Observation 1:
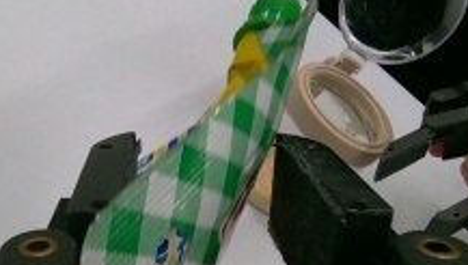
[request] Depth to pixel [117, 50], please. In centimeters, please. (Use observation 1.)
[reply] I'd say 38.8 cm.
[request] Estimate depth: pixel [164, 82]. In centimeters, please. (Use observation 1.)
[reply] Somewhere near 39.5 cm.
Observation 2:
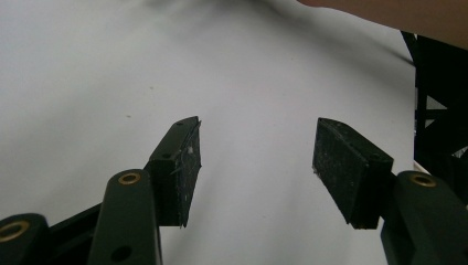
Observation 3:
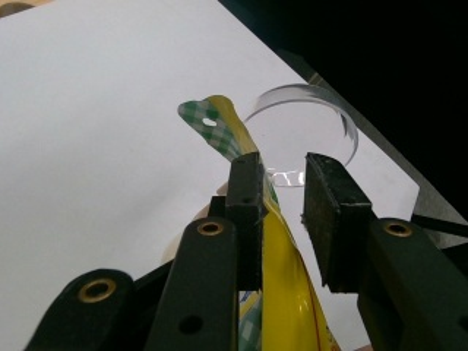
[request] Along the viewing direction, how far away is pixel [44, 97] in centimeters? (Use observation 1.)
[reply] It's about 31.4 cm away.
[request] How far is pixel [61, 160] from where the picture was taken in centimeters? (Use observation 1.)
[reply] 29.0 cm or so.
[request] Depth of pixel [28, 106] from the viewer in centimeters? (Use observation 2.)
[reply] That's 15.1 cm.
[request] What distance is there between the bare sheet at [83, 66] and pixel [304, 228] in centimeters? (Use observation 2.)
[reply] That's roughly 19.8 cm.
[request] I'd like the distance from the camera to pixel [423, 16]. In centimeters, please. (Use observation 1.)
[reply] I'd estimate 35.6 cm.
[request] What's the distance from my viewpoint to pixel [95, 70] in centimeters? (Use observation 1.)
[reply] It's roughly 35.9 cm from the lens.
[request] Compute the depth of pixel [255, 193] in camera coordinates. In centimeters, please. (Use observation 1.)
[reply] Roughly 35.4 cm.
